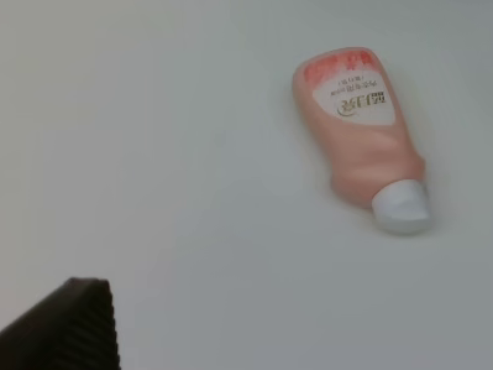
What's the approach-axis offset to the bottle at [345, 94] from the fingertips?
0.285 metres.
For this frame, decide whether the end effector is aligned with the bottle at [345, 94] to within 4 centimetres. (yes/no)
No.
